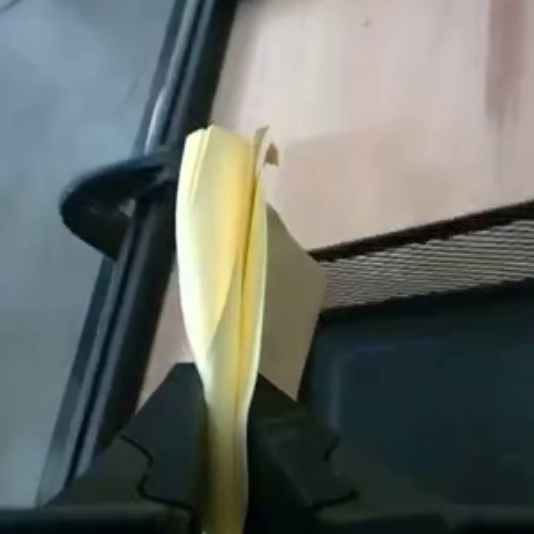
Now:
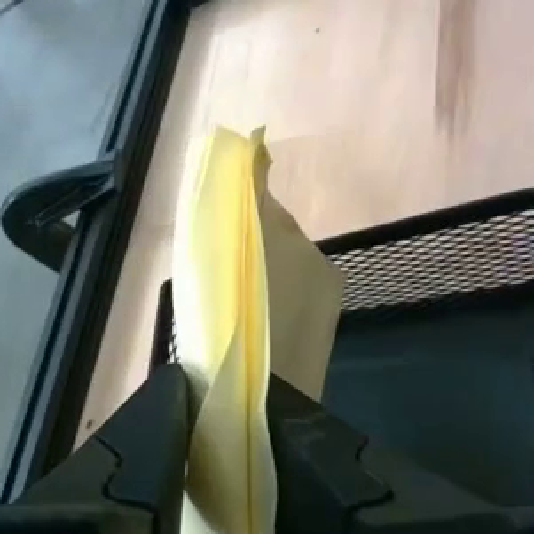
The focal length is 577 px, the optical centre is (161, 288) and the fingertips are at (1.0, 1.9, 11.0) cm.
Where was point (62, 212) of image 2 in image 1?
[120, 201]
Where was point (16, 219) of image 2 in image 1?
[75, 206]
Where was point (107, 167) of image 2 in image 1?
[162, 159]
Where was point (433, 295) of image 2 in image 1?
[482, 284]
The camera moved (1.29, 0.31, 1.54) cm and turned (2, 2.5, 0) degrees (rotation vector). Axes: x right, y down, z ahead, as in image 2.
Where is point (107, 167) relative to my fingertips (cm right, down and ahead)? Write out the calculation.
Match in image 1: (162, 159)
Lens distortion: small
Corrected for the turn = (162, 159) rotated by (-2, -2.5, 0) degrees = (137, 180)
Disparity in x = 137 - 107 = 30 px
Pixels from centre = 137 - 161 = -24 px
Depth = (focal length × move right - pixels from centre × move ahead) / disparity = (577 × 1.29 - (-24) × 1.54) / 30 = (744.33 - (-36.96)) / 30 = 781.29 / 30 = 26.0 cm
Right of the camera = (x - centre x) × depth / focal length = (107 - 161) × 26.0 / 577 = -2.4 cm
Down from the camera = (y - centre y) × depth / focal length = (167 - 288) × 26.0 / 577 = -5.5 cm
From the fingertips = (right, down, depth) - fingertips = (-2.4, -5.5, 26.0) - (1.0, 1.9, 11.0) = (-3.4, -7.4, 15.0) cm
If I closed now, would that point be between the fingertips? no
